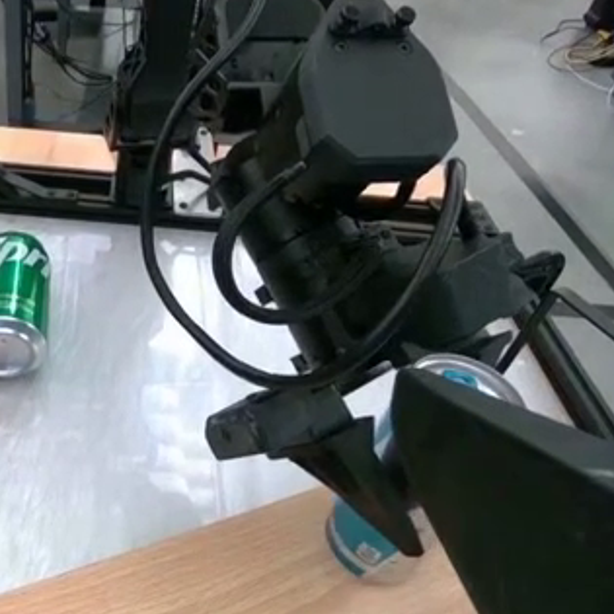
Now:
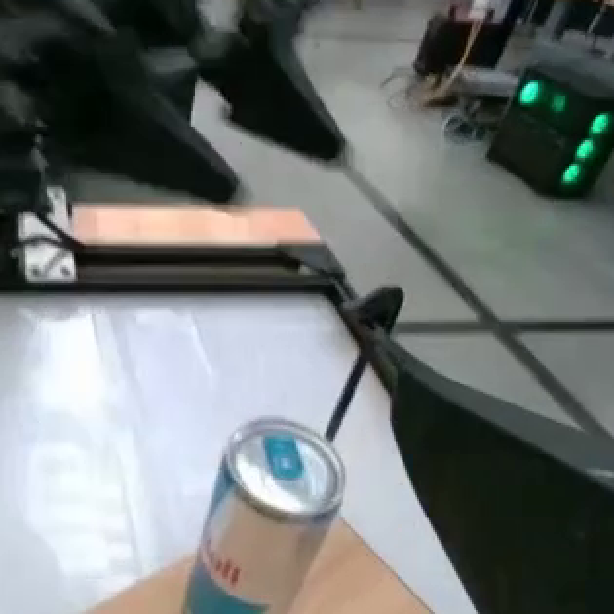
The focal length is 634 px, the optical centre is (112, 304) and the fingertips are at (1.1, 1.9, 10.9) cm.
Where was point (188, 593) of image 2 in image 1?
[332, 515]
